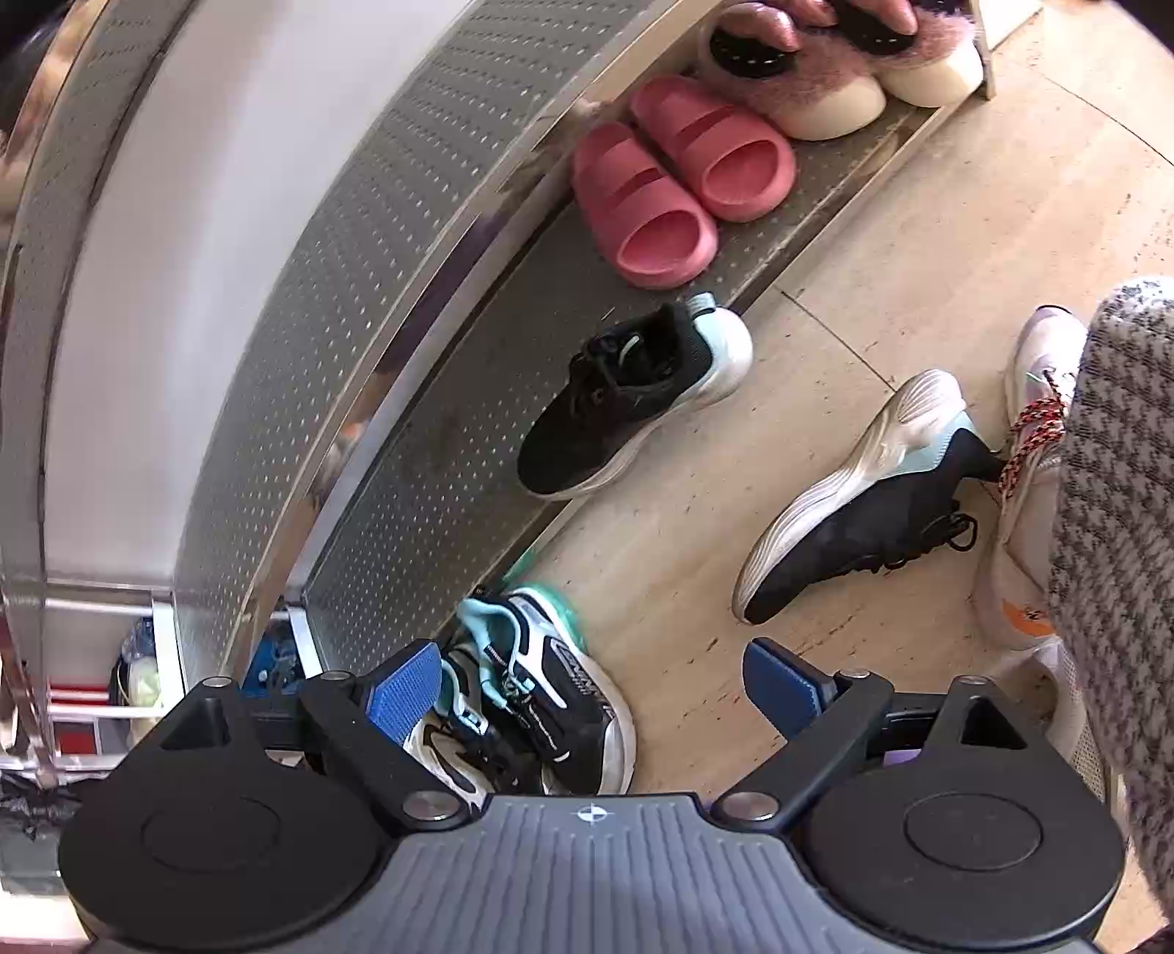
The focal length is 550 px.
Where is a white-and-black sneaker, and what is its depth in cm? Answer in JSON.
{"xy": [679, 359], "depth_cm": 38.5}
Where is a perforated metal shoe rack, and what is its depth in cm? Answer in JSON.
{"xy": [430, 306], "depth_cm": 30.2}
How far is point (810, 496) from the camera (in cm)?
36.3
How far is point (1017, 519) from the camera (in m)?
0.26
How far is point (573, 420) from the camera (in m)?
0.43
